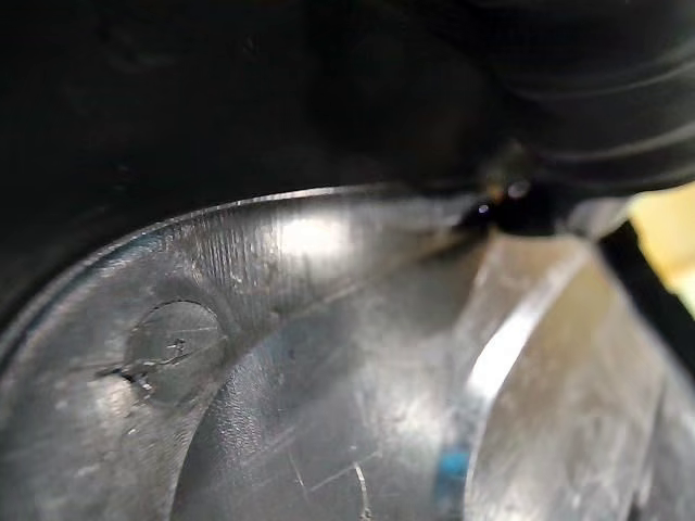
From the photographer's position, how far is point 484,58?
0.061 metres

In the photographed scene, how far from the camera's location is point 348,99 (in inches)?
2.44

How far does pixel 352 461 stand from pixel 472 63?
0.094m

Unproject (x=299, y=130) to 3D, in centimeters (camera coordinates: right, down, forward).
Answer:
(-1.1, -2.6, 6.2)

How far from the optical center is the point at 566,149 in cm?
7.0

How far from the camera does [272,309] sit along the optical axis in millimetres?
74

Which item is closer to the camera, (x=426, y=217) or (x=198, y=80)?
(x=198, y=80)

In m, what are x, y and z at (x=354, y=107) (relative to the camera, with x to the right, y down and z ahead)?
(-0.001, -0.031, 0.063)

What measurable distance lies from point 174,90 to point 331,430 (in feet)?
0.257

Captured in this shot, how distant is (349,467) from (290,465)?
15 mm

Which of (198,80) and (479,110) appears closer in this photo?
(198,80)

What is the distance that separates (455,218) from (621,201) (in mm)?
39

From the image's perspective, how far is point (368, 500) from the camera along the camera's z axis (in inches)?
3.20

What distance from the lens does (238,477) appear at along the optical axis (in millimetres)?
70

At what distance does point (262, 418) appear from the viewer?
2.94 inches

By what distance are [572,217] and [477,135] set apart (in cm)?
4.1

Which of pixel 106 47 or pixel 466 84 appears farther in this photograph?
pixel 466 84

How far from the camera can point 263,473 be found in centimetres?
7.2

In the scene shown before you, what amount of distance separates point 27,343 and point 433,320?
0.089 metres

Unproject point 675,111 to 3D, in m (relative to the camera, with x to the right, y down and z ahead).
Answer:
(0.055, -0.027, 0.057)

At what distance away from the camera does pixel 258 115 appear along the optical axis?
5.8 cm
